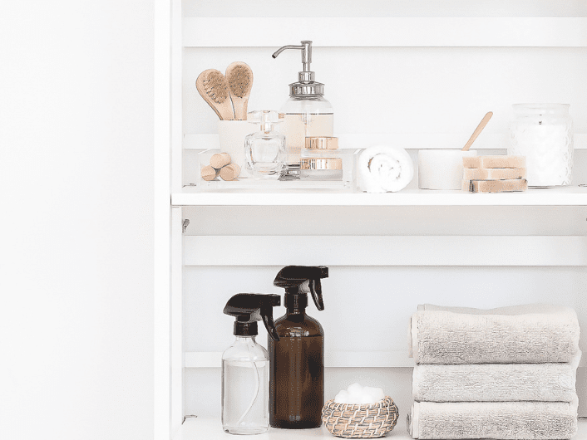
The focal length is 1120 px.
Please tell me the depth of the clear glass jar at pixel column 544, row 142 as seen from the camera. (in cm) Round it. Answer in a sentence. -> The z-distance from the camera to the clear glass jar at pixel column 544, row 142 is 154 cm.
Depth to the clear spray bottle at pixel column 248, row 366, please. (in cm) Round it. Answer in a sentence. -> In this image, the depth of the clear spray bottle at pixel column 248, row 366 is roughly 157 cm.
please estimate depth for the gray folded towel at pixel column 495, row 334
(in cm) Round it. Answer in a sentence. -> The picture puts the gray folded towel at pixel column 495, row 334 at a depth of 150 cm.
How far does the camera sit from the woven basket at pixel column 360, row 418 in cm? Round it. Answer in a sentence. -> The distance between the lens and the woven basket at pixel column 360, row 418 is 150 cm.
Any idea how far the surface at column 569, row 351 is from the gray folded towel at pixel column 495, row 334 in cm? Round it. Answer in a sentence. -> The gray folded towel at pixel column 495, row 334 lies at a distance from the surface at column 569, row 351 of about 10 cm.
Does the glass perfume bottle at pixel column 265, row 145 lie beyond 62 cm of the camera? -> Yep
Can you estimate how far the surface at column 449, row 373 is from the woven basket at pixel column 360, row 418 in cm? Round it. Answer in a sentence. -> The straight-line distance between the woven basket at pixel column 360, row 418 and the surface at column 449, row 373 is 13 cm.
